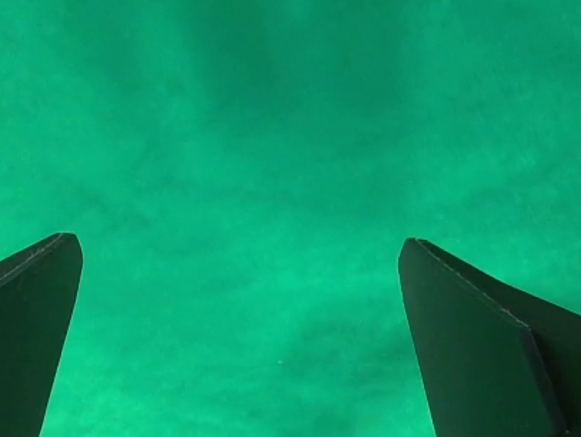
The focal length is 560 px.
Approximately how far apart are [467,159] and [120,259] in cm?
14.2

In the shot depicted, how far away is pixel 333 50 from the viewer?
0.178m

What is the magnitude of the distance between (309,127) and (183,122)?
44 mm

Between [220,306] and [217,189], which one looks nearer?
[217,189]

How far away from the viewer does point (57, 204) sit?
21.8 cm

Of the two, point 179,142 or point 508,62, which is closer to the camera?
point 508,62

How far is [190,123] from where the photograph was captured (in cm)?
19.5

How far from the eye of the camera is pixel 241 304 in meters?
0.241

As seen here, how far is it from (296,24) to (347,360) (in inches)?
5.94

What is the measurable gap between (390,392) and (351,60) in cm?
15.9

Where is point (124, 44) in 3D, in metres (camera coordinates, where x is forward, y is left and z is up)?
(0.180, 0.055, 0.058)

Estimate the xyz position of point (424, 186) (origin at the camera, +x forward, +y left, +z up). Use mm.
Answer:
(204, -48, 12)

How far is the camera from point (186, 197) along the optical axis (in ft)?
0.698

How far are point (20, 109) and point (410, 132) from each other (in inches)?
5.50

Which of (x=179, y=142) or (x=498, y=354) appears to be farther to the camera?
(x=179, y=142)

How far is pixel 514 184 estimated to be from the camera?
0.202m

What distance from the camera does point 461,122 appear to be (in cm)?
18.9

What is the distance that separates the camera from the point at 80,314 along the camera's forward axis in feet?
0.824

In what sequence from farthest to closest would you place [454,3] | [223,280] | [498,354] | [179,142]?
[223,280], [179,142], [454,3], [498,354]

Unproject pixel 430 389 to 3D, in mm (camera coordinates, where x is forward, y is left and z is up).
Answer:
(132, -31, -38)

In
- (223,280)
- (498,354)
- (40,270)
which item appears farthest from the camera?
(223,280)

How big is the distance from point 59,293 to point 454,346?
8.9 cm

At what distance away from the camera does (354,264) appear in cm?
22.6
